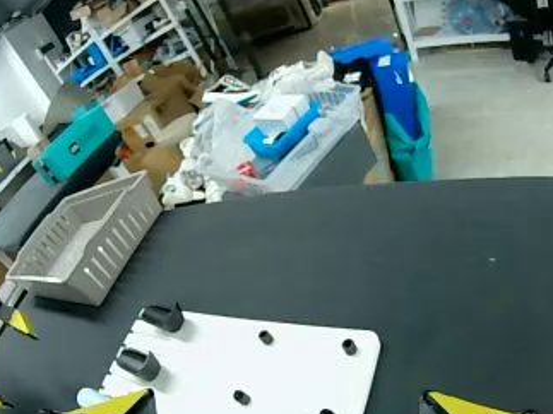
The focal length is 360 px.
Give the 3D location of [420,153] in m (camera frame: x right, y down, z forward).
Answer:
(0.540, -0.218, 1.289)

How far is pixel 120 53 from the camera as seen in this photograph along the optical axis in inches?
145.28

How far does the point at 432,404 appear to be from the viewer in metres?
0.089

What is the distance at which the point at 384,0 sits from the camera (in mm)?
4736

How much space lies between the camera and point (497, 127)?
1.661 metres

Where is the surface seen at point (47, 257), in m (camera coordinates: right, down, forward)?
(-0.526, 0.095, 0.703)

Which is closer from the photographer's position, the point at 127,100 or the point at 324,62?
the point at 324,62

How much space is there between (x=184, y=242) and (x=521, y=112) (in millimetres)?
2009

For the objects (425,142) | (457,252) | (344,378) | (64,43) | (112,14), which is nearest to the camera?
(344,378)

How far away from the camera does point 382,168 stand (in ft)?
3.901

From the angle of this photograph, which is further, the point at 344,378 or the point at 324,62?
the point at 324,62

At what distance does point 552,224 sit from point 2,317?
607 millimetres

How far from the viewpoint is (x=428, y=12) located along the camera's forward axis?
2610 mm

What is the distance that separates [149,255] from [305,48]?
13.230 feet

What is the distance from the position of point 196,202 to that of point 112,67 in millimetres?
3660

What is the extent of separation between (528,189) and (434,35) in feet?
9.789

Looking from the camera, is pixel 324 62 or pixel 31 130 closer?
pixel 324 62

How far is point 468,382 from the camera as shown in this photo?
0.705 ft

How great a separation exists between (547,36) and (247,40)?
3035 millimetres

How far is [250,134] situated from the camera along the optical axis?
0.870 m

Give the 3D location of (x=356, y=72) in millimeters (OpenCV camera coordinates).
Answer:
(301, -527, 1307)

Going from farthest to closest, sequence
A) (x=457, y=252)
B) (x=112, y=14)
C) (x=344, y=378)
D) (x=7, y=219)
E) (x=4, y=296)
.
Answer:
(x=112, y=14), (x=4, y=296), (x=7, y=219), (x=457, y=252), (x=344, y=378)

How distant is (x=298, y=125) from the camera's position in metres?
0.817
